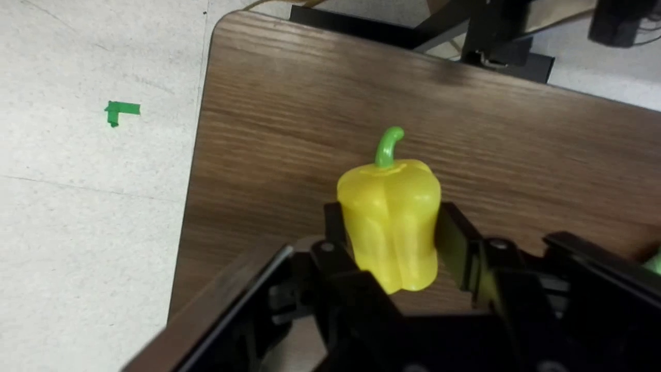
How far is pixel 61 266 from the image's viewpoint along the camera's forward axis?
0.894 meters

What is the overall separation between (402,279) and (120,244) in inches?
35.47

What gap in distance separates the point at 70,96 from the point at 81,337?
1.907ft

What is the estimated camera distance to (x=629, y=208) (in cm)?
22.2

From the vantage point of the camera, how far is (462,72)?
20.4 cm

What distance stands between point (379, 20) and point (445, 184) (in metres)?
0.702

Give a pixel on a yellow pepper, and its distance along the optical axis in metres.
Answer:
(389, 219), 0.158 metres

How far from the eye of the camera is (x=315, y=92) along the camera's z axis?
7.91 inches

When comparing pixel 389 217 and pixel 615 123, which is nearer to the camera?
pixel 389 217

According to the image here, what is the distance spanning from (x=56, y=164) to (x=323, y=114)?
88.9 centimetres

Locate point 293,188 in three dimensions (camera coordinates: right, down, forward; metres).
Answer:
(-0.021, 0.001, 0.209)

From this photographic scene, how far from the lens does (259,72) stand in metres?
0.197

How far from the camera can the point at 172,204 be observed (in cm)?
88.1

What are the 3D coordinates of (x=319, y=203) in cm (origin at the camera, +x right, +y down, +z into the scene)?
(-0.6, 1.0, 21.2)

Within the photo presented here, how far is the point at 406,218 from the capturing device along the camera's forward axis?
156mm

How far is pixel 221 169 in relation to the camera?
0.673 feet

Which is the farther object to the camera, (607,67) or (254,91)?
(607,67)

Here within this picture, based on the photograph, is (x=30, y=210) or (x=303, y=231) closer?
(x=303, y=231)
